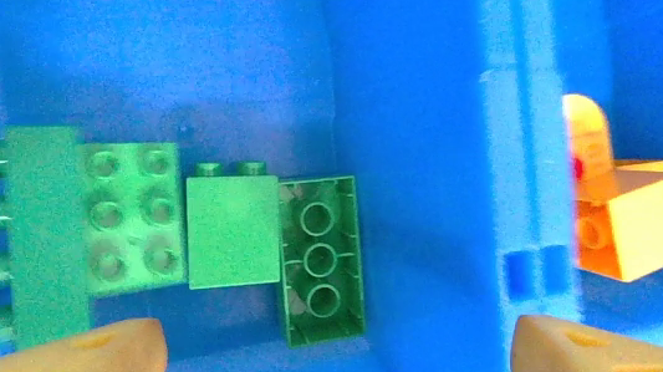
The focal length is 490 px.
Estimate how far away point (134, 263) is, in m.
0.163
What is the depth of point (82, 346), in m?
0.078
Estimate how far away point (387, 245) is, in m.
0.170
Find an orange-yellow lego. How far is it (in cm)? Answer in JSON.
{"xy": [637, 228], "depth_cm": 18.0}
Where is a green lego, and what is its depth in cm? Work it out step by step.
Pixel: (321, 259)
Endpoints: (314, 180), (325, 340)
Apparent size = √((325 - 314)² + (340 - 180)²) = 160 px
True size ≈ 6.3 cm
Depth = focal length × true size / apparent size = 490 × 6.3 / 160 = 19.3 cm
